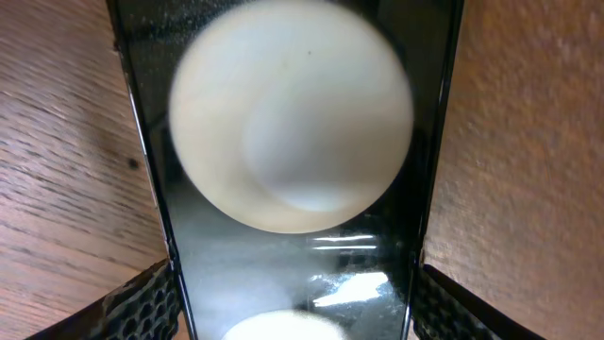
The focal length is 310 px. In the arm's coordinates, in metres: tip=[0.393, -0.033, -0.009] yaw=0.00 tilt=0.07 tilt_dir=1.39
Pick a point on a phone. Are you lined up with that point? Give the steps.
Phone: pixel (252, 272)
Where the gripper would land: (299, 279)
Gap right in the picture ~ -0.013 m
Gap up in the picture ~ 0.007 m
Picture right, in the arm's axes = (cos(yaw), sin(yaw)) = (cos(0.00), sin(0.00)) = (1.000, 0.000)
Picture up, in the arm's axes = (-sin(yaw), cos(yaw)) = (0.000, 1.000)
Move = gap right * picture right + gap up * picture up = -0.013 * (1.000, 0.000) + 0.007 * (0.000, 1.000) = (-0.013, 0.007) m
Target = tip + move = (0.393, -0.033) + (-0.013, 0.007) = (0.380, -0.026) m
Length of the move = sqrt((-0.013)**2 + 0.007**2) = 0.015 m
Lined up (within 0.02 m)? 0.015 < 0.02, so yes
